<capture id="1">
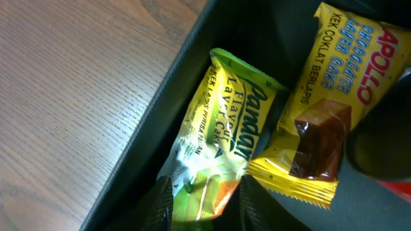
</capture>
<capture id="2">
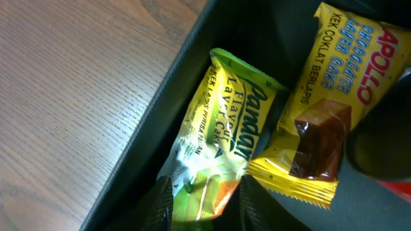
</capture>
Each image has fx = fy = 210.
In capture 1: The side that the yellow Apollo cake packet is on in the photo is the right.
